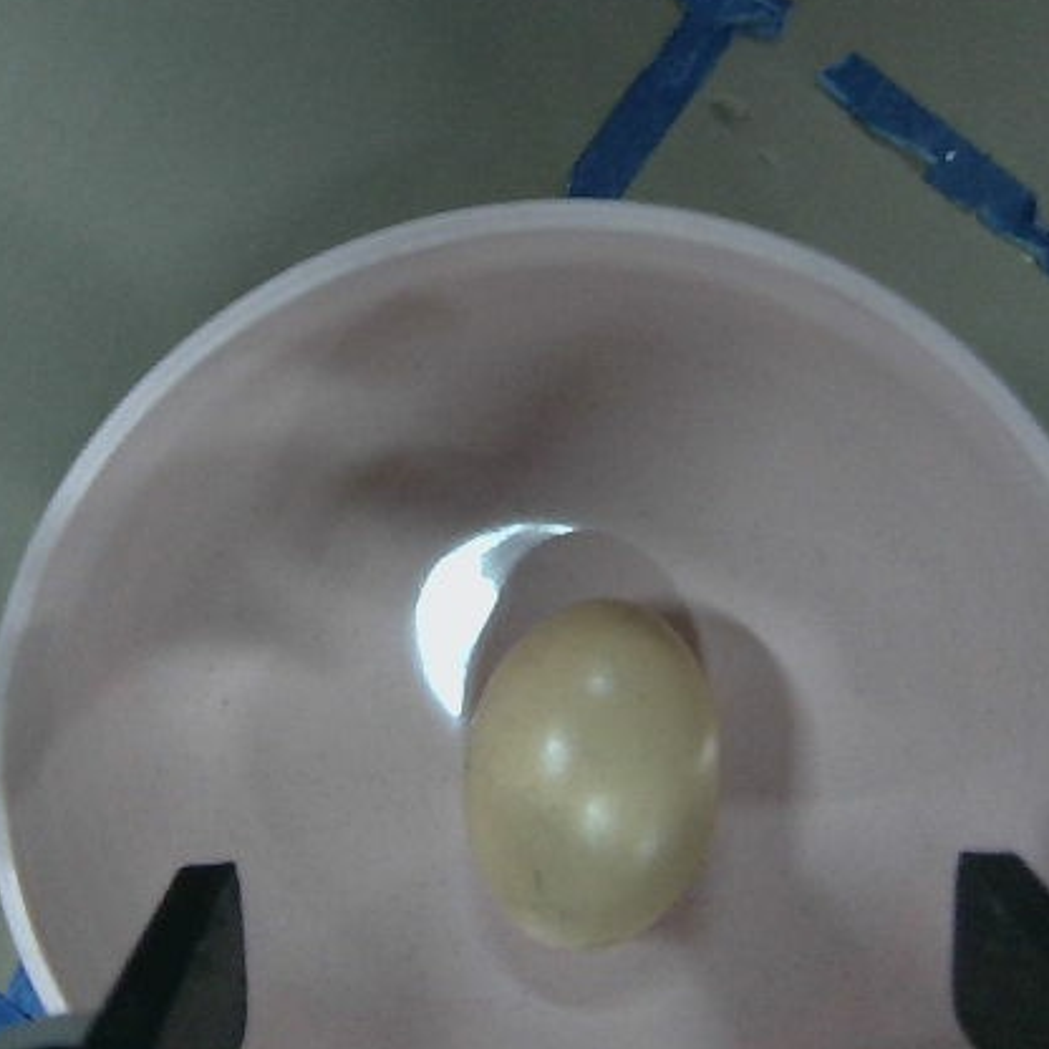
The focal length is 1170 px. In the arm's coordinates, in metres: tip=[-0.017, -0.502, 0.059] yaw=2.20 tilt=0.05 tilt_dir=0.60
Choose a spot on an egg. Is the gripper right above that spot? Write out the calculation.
Egg: pixel (588, 762)
Going straight down, the gripper lands at: (579, 821)
Offset right in the image ≈ 0.001 m
Offset up in the image ≈ 0.009 m
Image right, in the arm's axes = (cos(yaw), sin(yaw)) = (cos(2.20), sin(2.20)) = (-0.589, 0.808)
Image up, in the arm's axes = (-sin(yaw), cos(yaw)) = (-0.808, -0.589)
Move = offset right × image right + offset up × image up = 0.001 × (-0.589, 0.808) + 0.009 × (-0.808, -0.589) = (-0.008, -0.004) m
Goal = tip + move = (-0.017, -0.502) + (-0.008, -0.004) = (-0.025, -0.506) m
Length of the move = √((-0.008)² + (-0.004)²) = 0.009 m
Lined up (within 0.02 m)? 0.009 < 0.02, so yes
